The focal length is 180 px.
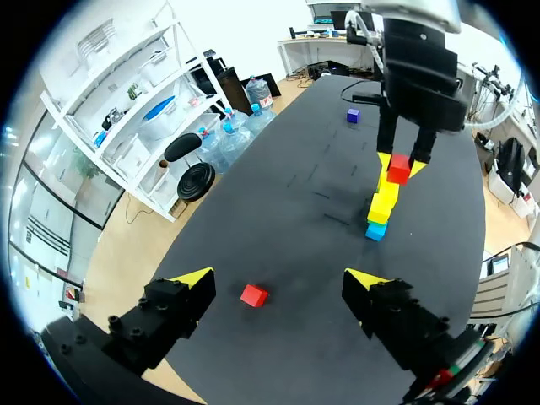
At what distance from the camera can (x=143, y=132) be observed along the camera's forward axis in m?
1.068

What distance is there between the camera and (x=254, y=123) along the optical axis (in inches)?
48.33

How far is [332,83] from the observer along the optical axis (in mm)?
589

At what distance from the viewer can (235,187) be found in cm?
42.0

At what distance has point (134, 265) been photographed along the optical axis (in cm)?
130.2

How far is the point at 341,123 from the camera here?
1.455 ft

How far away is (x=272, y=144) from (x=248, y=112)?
1.641 metres

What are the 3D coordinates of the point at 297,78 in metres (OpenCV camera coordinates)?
(0.303, -1.994, 2.231)

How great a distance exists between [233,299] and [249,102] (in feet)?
6.537

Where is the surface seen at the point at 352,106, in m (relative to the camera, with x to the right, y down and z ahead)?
(0.241, -0.322, 0.474)

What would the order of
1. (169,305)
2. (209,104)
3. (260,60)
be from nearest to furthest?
(169,305) → (209,104) → (260,60)

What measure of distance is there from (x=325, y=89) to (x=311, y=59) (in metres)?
2.692

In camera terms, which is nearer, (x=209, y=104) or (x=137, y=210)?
(x=209, y=104)

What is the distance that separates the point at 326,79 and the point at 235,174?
23.65 inches

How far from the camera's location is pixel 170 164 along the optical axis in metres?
1.237

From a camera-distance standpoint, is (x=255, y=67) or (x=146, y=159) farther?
(x=255, y=67)

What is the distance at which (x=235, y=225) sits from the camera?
36.8 cm

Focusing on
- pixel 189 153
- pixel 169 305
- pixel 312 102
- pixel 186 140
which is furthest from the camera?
pixel 189 153

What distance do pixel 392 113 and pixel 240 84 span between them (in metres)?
1.901

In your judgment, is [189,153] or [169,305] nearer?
[169,305]

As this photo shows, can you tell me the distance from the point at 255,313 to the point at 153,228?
67.78 inches

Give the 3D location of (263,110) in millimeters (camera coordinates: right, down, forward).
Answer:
(-112, -753, 1247)

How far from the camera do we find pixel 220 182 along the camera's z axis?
0.444 metres
